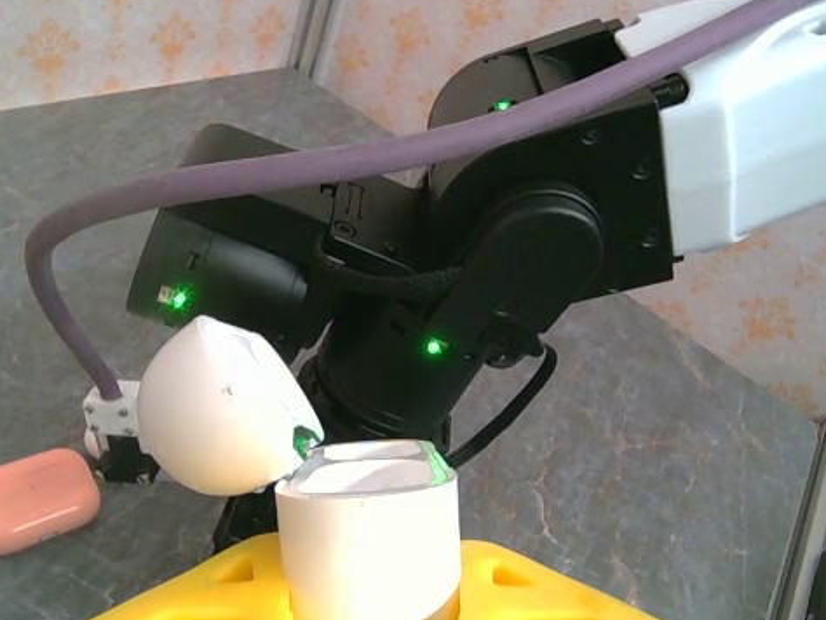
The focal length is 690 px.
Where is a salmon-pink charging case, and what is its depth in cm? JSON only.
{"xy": [37, 498], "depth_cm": 33.0}
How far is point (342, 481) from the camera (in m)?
0.078
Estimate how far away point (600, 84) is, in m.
0.163
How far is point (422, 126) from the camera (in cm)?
83.9
